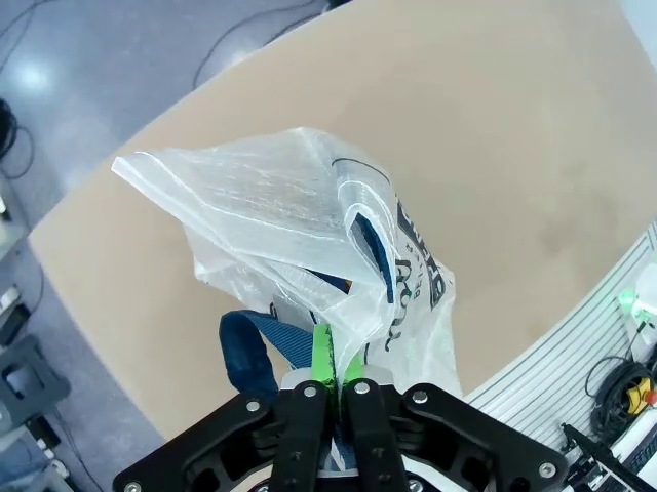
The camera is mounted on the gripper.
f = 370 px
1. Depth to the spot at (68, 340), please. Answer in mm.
1383
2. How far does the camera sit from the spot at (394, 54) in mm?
467
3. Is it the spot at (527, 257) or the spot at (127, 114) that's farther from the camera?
spot at (127, 114)
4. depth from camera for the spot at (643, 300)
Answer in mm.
673
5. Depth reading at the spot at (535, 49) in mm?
481
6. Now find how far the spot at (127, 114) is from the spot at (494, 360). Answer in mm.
1479
